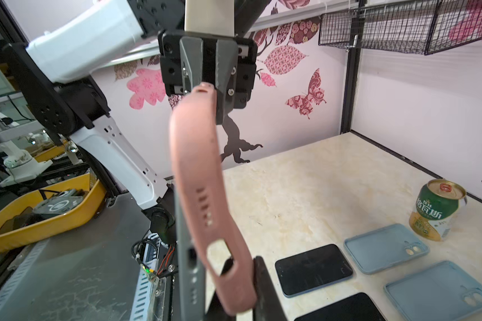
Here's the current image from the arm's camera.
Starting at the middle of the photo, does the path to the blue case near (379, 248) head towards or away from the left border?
away from
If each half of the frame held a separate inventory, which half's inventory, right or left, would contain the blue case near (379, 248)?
right
